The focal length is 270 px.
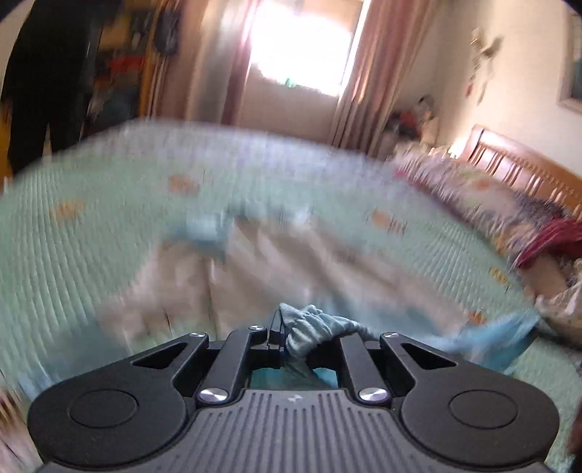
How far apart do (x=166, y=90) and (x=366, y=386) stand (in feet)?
7.94

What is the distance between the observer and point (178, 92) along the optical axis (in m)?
1.78

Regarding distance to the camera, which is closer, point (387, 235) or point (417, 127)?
point (387, 235)

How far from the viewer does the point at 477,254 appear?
77.1cm

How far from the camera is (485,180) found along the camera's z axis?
41.26 inches

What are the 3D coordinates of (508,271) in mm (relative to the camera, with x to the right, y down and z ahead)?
(745, 65, 731)

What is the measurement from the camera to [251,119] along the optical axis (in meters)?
2.19

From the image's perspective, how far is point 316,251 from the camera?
53.5cm

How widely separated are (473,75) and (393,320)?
2300 mm

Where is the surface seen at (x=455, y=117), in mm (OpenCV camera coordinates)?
(1390, -1166, 1839)

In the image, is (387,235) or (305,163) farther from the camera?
(305,163)

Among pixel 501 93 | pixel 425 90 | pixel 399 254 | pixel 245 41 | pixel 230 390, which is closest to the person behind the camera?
pixel 230 390

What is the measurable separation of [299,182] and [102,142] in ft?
2.74

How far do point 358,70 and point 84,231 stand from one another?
2.44 meters

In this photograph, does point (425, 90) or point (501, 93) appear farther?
point (425, 90)

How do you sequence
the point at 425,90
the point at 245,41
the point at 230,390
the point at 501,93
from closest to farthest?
the point at 230,390
the point at 501,93
the point at 245,41
the point at 425,90

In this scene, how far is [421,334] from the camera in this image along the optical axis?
39.7 cm

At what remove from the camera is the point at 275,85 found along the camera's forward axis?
6.806 feet

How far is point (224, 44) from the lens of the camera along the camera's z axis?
5.591ft

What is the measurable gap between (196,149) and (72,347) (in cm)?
91.1

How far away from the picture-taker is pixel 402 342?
88mm

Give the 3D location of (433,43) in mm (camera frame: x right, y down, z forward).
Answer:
(1381, -2073, 1834)
